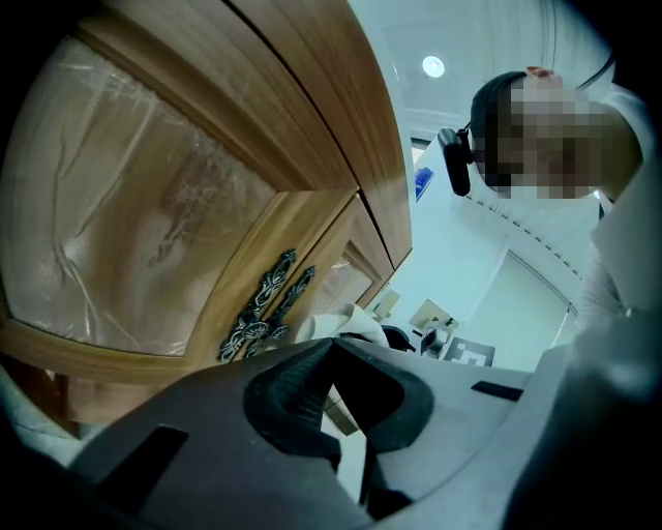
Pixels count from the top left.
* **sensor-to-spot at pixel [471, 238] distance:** 2301 millimetres
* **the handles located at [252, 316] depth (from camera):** 135 millimetres
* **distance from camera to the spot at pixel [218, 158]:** 66 millimetres
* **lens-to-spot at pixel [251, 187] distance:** 89 millimetres
